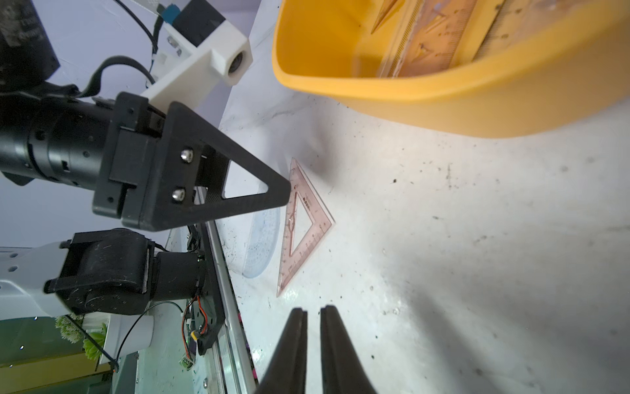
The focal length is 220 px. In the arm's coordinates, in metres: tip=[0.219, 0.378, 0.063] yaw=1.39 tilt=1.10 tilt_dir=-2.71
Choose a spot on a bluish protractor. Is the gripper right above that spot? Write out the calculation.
Bluish protractor: pixel (261, 242)
Going straight down, the gripper lands at: (377, 310)
Error right in the picture ≈ -0.136 m
Error up in the picture ≈ 0.049 m
Picture right, in the arm's axes = (cos(yaw), sin(yaw)) = (cos(1.39), sin(1.39)) = (0.180, 0.984)
Picture up, in the arm's axes = (-sin(yaw), cos(yaw)) = (-0.984, 0.180)
Move = error right × picture right + error up × picture up = -0.136 × (0.180, 0.984) + 0.049 × (-0.984, 0.180) = (-0.073, -0.125) m
Goal = tip + move = (0.219, 0.378) + (-0.073, -0.125) = (0.146, 0.253) m
Distance to move = √((-0.073)² + (-0.125)²) = 0.145 m
Lined up (within 0.02 m)? 0.145 ≥ 0.02, so no
